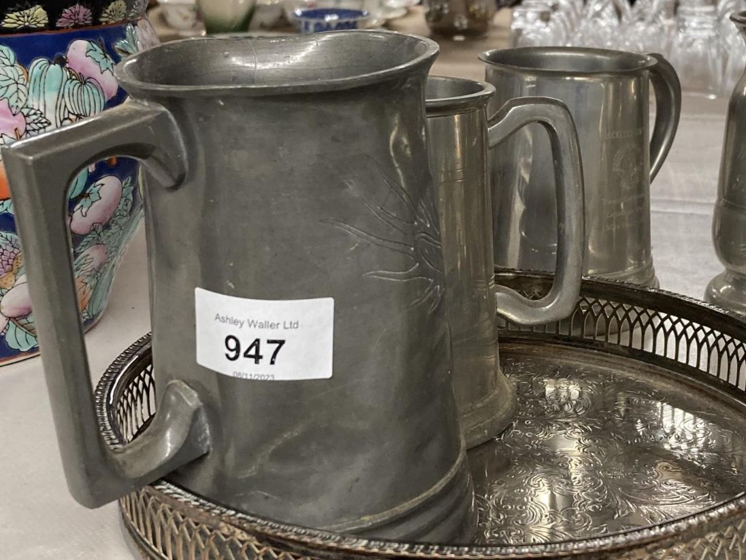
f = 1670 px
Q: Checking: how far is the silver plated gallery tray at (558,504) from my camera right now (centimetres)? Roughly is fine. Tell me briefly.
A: That's 62 cm.
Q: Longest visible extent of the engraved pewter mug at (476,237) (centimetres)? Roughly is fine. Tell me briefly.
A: 13 cm.
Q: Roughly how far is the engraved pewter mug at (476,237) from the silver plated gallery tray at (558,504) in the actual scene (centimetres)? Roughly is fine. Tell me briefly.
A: It comes to 10 cm.
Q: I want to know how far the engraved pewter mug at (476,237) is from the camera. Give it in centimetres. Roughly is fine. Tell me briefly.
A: Close to 63 cm.
